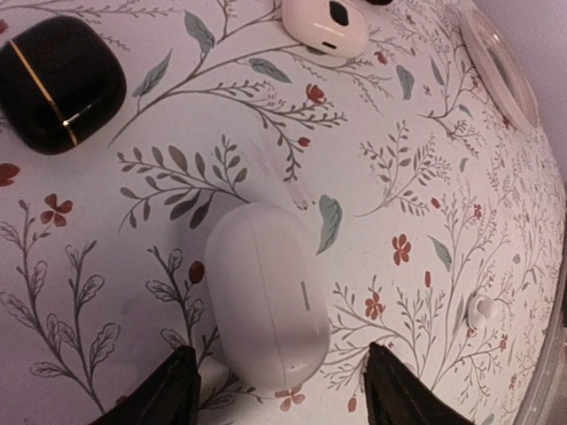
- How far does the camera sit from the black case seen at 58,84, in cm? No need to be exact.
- 7 centimetres
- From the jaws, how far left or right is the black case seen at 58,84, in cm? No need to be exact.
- 7 centimetres left
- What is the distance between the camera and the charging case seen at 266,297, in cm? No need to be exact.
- 9 centimetres
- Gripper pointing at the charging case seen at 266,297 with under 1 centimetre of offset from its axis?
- no
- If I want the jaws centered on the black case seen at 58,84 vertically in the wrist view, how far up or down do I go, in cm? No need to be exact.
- 9 centimetres up
